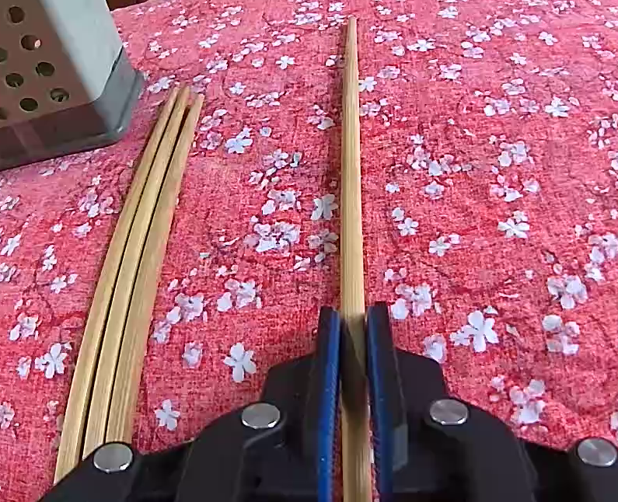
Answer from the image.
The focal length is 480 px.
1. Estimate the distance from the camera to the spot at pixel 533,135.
roughly 16.2 centimeters
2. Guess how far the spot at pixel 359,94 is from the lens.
roughly 19.1 centimeters
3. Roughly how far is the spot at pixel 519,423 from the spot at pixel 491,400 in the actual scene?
roughly 1.0 centimeters
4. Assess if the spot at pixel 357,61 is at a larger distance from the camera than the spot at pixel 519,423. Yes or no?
yes
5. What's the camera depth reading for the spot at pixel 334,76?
roughly 20.2 centimeters
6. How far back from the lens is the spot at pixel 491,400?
roughly 11.3 centimeters
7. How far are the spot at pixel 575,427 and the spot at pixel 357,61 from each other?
roughly 17.4 centimeters
